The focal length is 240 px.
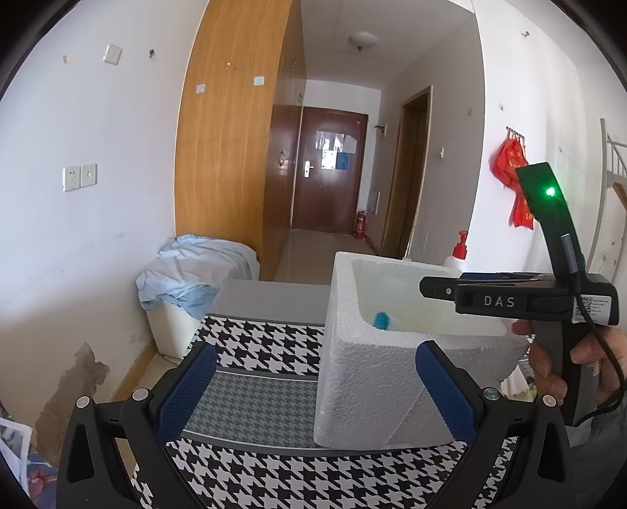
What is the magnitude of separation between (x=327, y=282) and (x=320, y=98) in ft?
9.627

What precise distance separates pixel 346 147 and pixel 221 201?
2820 millimetres

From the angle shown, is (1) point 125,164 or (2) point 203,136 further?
(2) point 203,136

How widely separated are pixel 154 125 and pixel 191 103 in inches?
11.97

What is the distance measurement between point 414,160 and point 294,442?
2843 mm

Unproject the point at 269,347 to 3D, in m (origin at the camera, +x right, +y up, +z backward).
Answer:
(-0.071, -0.116, -0.359)

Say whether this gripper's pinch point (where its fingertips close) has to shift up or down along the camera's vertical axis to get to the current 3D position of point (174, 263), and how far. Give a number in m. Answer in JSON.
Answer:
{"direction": "up", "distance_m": 0.081}

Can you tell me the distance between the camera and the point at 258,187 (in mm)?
1276

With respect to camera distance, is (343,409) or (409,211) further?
(409,211)

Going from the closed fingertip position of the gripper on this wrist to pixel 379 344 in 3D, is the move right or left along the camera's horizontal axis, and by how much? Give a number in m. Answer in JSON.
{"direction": "right", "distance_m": 0.041}

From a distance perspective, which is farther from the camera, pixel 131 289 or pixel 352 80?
pixel 352 80

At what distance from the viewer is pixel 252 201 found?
1.309 metres

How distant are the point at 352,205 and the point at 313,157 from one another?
990 mm

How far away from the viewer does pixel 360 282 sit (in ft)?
0.963

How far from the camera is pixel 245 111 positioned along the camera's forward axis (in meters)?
1.083

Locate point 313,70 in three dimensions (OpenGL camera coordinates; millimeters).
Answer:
(-28, 2888, -2547)

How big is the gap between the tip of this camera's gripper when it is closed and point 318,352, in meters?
0.248

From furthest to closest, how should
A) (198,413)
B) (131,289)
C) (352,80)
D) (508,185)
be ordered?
(352,80) → (508,185) → (131,289) → (198,413)

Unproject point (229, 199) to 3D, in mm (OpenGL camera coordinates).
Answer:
(-498, 428, -1295)

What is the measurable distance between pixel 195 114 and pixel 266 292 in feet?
4.147

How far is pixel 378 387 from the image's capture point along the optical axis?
6.20 inches

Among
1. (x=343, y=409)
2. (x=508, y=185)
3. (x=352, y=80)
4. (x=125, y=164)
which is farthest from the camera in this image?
(x=352, y=80)

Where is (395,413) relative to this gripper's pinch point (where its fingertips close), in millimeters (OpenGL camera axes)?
(68, -84, -41)

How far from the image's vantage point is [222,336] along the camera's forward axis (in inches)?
14.30

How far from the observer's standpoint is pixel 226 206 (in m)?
1.312

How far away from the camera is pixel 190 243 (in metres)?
1.300

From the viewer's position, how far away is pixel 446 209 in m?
1.550
